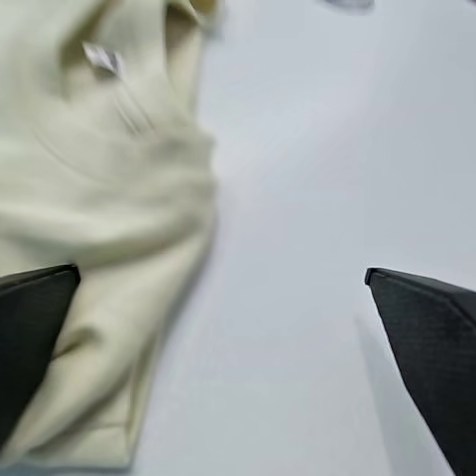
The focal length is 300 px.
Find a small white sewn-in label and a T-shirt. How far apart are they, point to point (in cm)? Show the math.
Small white sewn-in label: pixel (102, 59), depth ≈ 12.8 cm
T-shirt: pixel (59, 149), depth ≈ 10.7 cm
Offset in the image plane ≈ 4.6 cm
Depth offset = 12.8 − 10.7 = 2.1 cm
Straight-line distance = √(offset in the image plane² + depth offset²) = √(4.6² + 2.1²) = 5.1 cm
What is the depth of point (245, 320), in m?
0.105
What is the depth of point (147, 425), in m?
0.085
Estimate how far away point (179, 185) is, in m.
0.109
